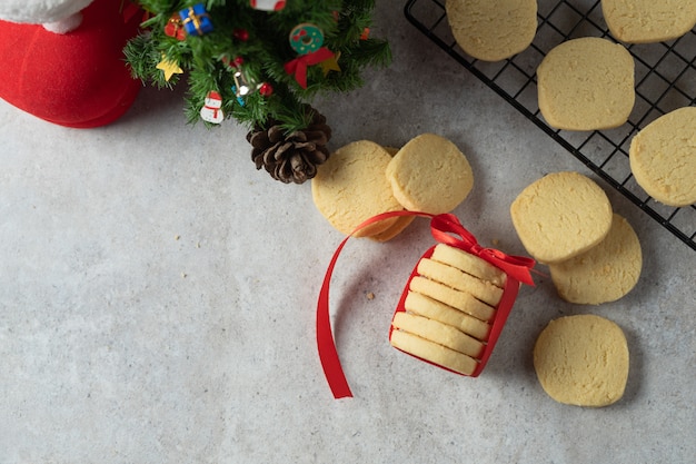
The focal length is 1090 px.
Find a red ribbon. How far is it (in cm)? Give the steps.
Position in the image: (441, 236)
Edge pixels: (317, 336), (528, 258)
Size in the image = √((528 - 317)² + (336 - 258)²) = 225 px
Real size ≈ 12.7 cm
Distance from the camera = focal length × real size / size in the image = 1090 × 12.7 / 225 = 61.5 cm
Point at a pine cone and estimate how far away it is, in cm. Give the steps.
Position in the image: (290, 149)
Edge pixels: (251, 155), (328, 140)
Size in the image = √((328 - 251)² + (155 - 140)²) = 78 px
Real size ≈ 4.4 cm
Distance from the camera = focal length × real size / size in the image = 1090 × 4.4 / 78 = 61.5 cm
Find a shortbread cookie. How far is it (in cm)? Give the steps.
Position in the image: (560, 216)
Edge pixels: (515, 229), (608, 201)
Size in the image = √((608 - 515)² + (229 - 201)²) = 97 px
Real size ≈ 5.5 cm
Distance from the camera = focal length × real size / size in the image = 1090 × 5.5 / 97 = 61.8 cm
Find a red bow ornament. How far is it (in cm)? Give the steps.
Position in the image: (307, 62)
Edge pixels: (288, 73), (328, 49)
Size in the image = √((328 - 288)² + (73 - 49)²) = 47 px
Real size ≈ 2.3 cm
Distance from the camera = focal length × real size / size in the image = 1090 × 2.3 / 47 = 53.3 cm
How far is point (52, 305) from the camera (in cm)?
65.4
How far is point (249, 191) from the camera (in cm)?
65.3
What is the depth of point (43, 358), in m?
0.652
